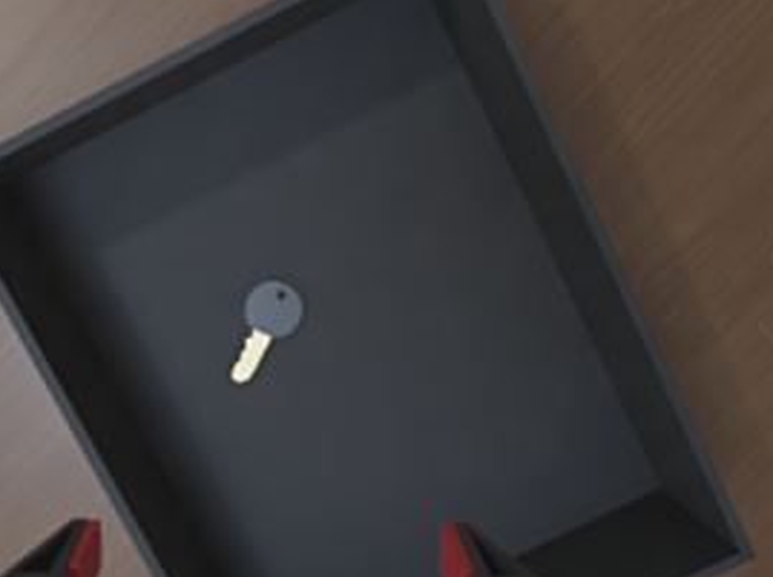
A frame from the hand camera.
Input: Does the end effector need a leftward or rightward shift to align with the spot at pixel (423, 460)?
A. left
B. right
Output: B
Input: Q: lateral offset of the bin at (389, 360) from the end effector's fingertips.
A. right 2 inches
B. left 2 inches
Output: A
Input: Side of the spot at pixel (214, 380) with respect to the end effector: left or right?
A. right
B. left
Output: B
